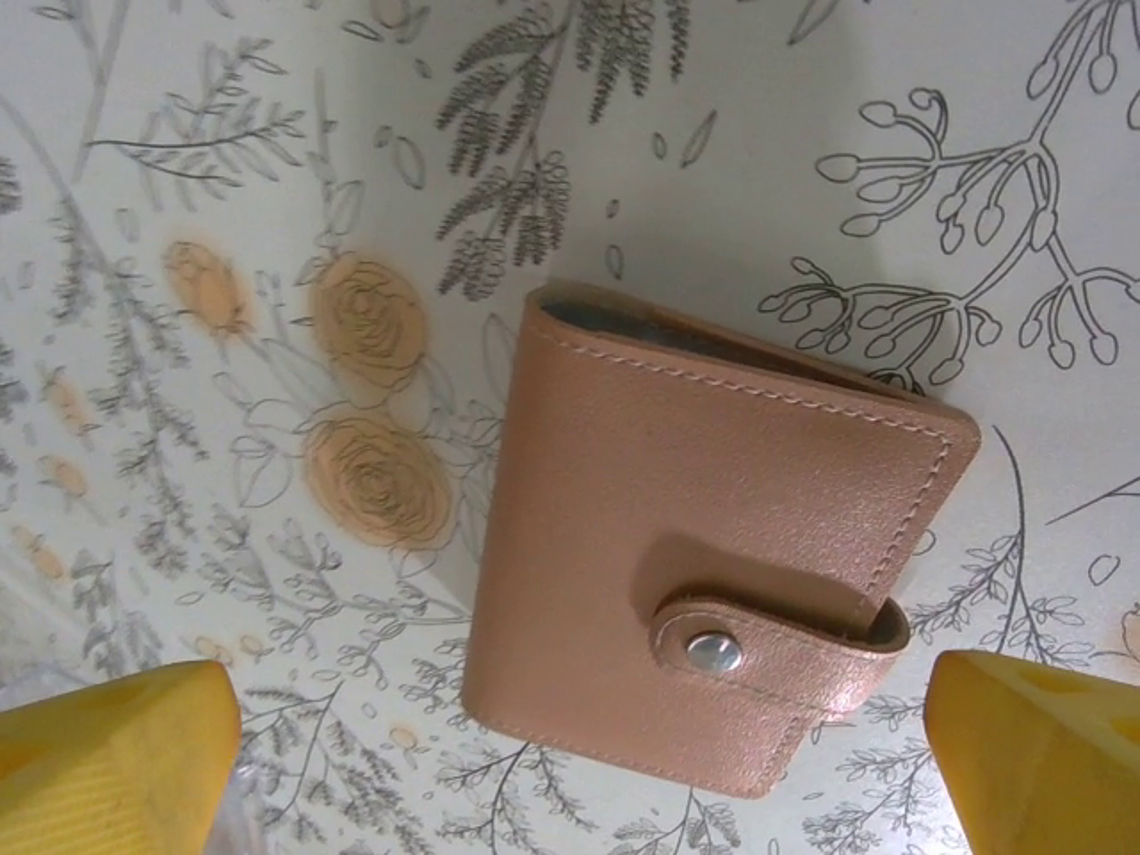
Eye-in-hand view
**Question:** pos of the silver snap relative to cam, x forward, y right, z up, in mm
**Answer:** [124, 25, -40]

